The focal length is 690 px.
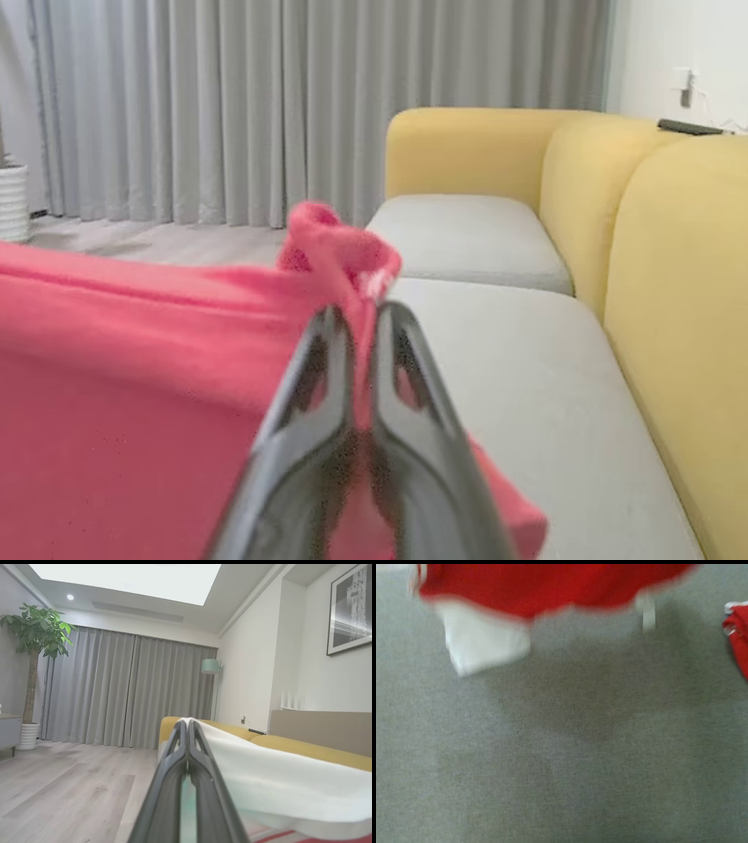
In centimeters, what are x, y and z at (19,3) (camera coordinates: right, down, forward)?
(-186.0, -145.8, 351.9)

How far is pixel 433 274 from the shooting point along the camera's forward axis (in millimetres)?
1527

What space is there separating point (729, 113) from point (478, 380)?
1.114 meters

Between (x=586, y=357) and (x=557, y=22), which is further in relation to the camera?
(x=557, y=22)

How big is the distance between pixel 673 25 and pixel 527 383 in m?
1.672

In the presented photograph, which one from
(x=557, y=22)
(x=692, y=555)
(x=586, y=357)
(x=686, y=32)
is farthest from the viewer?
(x=557, y=22)

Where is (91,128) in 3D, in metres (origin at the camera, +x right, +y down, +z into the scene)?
(-1.536, -0.822, 3.681)

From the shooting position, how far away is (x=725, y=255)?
799 mm

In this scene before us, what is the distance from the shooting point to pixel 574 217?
172.8 centimetres

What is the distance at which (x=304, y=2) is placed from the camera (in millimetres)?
3380

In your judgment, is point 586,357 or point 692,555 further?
point 586,357

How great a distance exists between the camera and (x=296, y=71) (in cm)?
346.7

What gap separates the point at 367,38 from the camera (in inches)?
133.00

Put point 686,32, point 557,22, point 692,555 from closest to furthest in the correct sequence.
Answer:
1. point 692,555
2. point 686,32
3. point 557,22

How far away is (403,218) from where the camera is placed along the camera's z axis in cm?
209.2

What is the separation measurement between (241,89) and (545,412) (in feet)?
9.973

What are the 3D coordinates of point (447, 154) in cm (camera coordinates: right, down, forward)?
(28.2, -48.3, 263.9)

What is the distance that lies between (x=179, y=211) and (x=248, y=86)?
2.554 feet

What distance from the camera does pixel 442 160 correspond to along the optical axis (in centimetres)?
265.2

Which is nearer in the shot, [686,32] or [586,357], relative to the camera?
[586,357]

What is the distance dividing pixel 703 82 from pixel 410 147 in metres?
1.131

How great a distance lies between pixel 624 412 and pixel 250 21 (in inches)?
121.79

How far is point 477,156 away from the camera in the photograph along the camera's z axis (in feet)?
8.527
